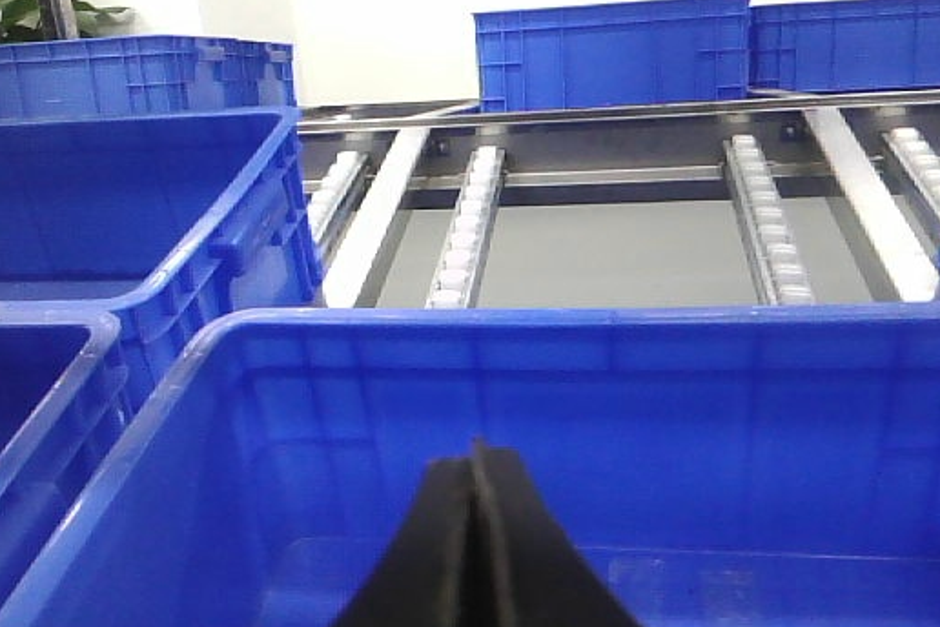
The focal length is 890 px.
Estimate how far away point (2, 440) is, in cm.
54.8
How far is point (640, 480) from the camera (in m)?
0.491
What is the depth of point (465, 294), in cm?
80.1
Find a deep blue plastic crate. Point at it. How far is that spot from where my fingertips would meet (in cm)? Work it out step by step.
Where the fingertips would meet: at (478, 522), depth ~ 11.7 cm
Deep blue plastic crate: at (665, 50), depth ~ 143.5 cm
Forward = object depth - fingertip depth = 143.5 - 11.7 = 131.8 cm
Right of the fingertips ~ 33.2 cm
Down from the fingertips ~ -39.3 cm
Total distance = sqrt(forward**2 + right**2 + down**2) = sqrt(131.8**2 + 33.2**2 + (-39.3)**2) = 141.5 cm
